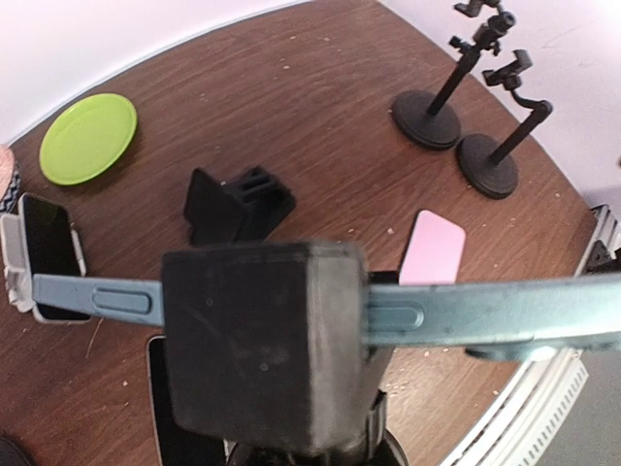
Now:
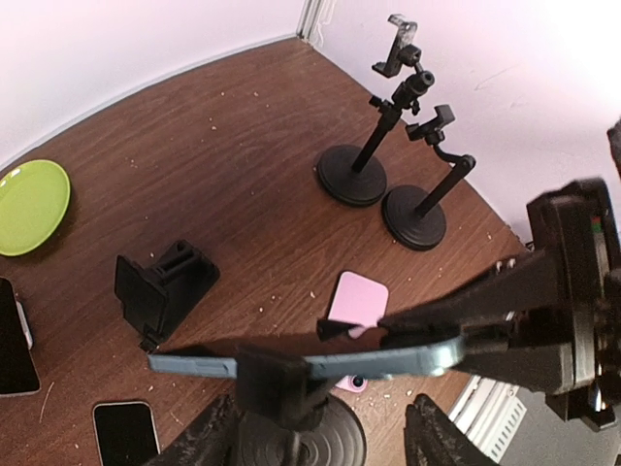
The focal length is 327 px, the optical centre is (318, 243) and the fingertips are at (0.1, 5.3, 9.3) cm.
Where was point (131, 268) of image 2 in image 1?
[208, 182]
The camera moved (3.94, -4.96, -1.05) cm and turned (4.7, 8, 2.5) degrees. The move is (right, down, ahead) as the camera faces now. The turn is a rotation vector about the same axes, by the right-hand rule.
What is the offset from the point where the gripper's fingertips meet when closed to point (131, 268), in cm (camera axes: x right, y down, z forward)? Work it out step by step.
Same point in image 1: (208, 182)
Lens distortion: too large to triangulate
Estimated depth ≈ 26.4 cm
Right of the camera ≈ -17.1 cm
Down from the camera ≈ 2.3 cm
Offset = (right, down, depth) - fingertips = (-17.1, 2.3, 26.4) - (0.1, 5.3, 9.3) = (-17.2, -3.0, 17.1) cm
Between the fingers? no
